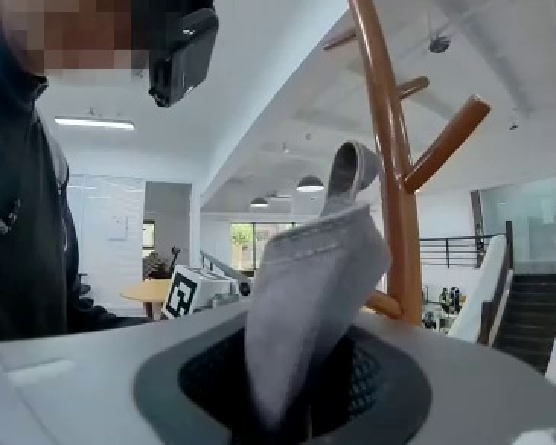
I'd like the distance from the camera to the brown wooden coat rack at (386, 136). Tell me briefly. Approximately 202 millimeters.
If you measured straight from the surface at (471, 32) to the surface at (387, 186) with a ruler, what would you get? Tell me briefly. 3304 millimeters
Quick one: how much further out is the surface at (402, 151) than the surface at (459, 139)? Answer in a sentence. That's about 54 millimeters.
